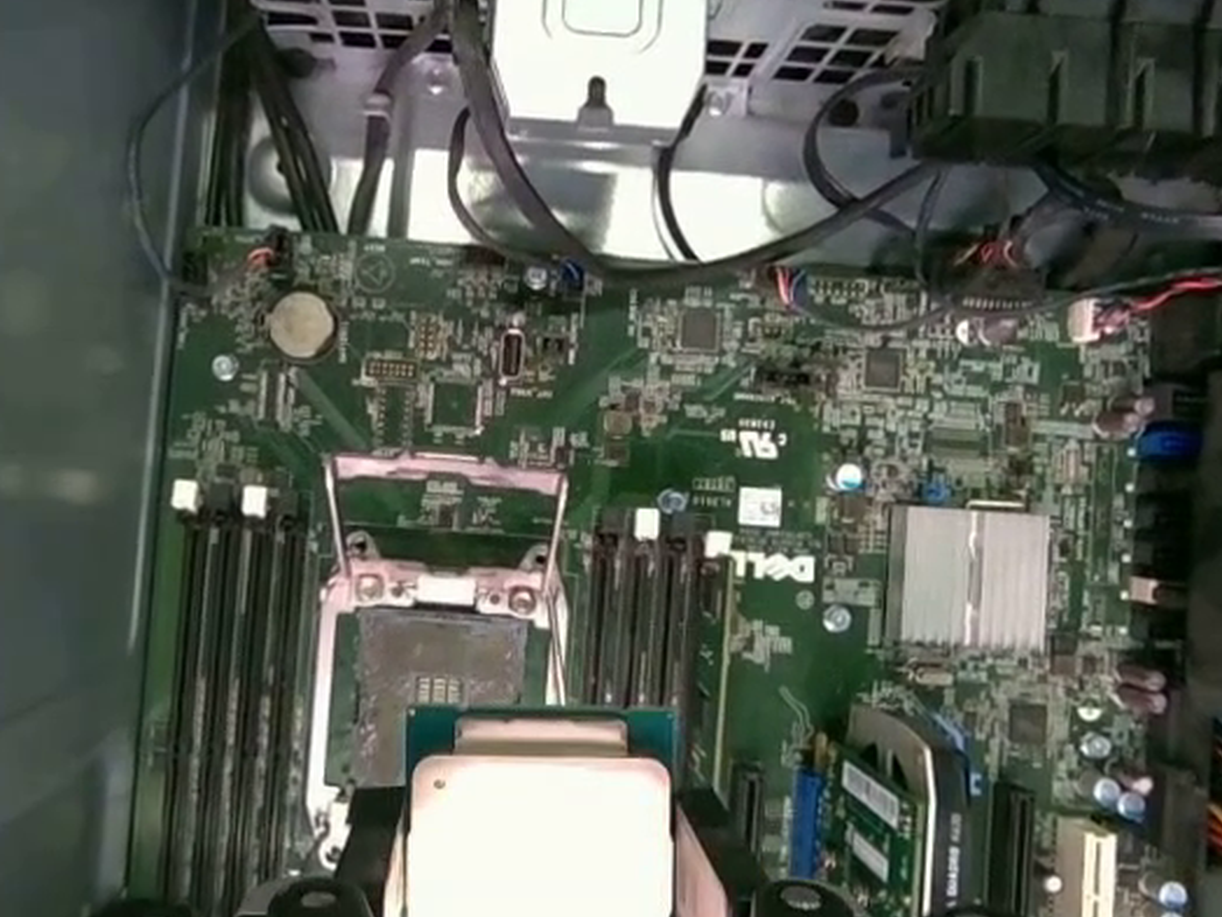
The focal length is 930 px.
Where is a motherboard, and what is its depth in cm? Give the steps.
Position in the image: (467, 477)
Endpoints: (157, 569), (1127, 635)
Size in the image = sqrt((1127 - 157)**2 + (635 - 569)**2) = 972 px
Actual size ~ 30.0 cm
Depth = focal length * actual size / size in the image = 930 * 30.0 / 972 = 28.7 cm
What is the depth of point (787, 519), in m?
0.286
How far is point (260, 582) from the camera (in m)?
0.282
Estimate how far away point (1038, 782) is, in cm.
28.1
